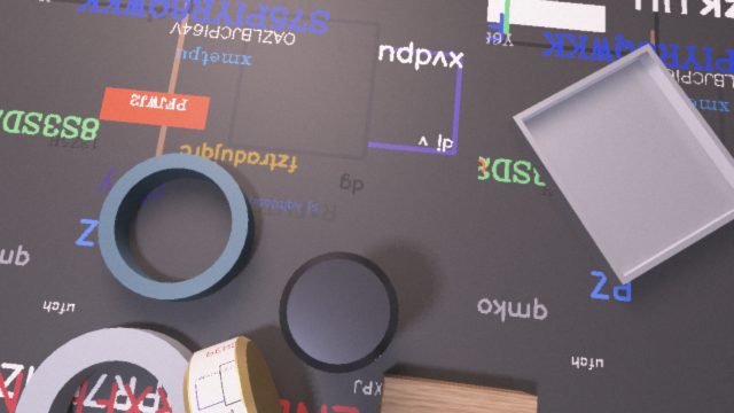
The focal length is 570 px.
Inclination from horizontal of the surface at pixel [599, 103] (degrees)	0
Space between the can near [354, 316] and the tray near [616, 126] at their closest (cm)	14.0
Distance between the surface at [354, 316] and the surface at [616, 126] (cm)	26.4
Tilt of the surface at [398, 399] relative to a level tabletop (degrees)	0
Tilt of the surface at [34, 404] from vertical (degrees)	90
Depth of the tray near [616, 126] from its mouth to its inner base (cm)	1.2
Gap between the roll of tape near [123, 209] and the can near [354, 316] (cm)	5.3
